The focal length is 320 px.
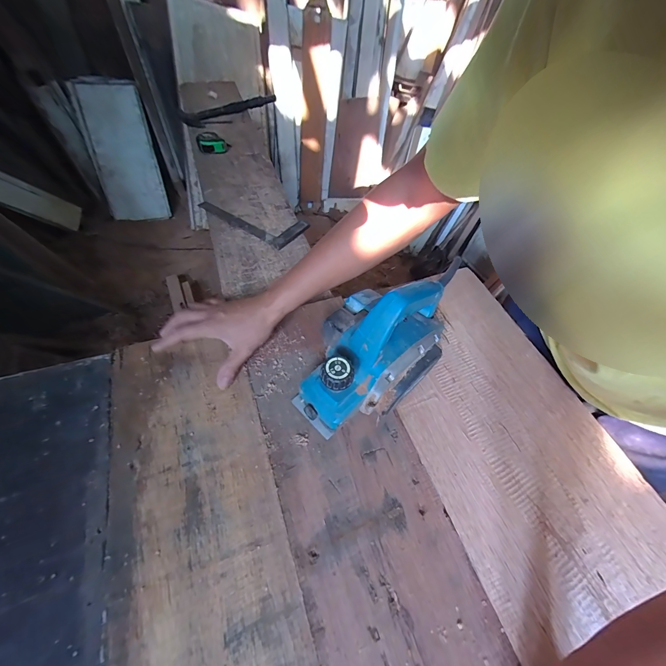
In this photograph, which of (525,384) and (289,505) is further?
(525,384)

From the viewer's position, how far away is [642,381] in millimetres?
261

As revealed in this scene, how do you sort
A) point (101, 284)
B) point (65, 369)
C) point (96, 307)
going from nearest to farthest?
point (65, 369) → point (96, 307) → point (101, 284)

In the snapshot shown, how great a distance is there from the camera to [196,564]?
0.342 meters

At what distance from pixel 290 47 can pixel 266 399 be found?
1.721 m

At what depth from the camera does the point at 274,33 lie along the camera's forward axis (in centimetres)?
136.7

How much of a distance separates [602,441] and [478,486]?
20.8cm

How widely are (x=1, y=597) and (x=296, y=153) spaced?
1.919 metres

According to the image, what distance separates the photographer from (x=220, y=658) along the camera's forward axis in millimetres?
303

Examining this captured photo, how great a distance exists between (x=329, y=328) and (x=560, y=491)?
371mm

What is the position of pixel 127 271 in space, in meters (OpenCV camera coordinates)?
(-0.859, -0.256, 1.324)

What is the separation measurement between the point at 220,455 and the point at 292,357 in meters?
0.172

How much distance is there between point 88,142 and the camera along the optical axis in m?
1.465

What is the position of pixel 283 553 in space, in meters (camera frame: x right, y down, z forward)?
(-0.055, 0.247, 0.354)

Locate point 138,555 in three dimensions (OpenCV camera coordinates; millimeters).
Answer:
(-211, 241, 343)

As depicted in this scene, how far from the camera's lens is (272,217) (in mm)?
747

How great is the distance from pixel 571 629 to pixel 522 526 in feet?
0.311

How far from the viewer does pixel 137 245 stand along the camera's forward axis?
144.0 cm

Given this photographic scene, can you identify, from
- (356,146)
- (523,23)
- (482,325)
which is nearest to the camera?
(523,23)

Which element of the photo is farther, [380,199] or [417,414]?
[417,414]

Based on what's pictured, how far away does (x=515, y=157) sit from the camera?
234 mm

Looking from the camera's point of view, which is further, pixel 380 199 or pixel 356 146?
pixel 356 146

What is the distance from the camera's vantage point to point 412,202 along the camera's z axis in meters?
0.392
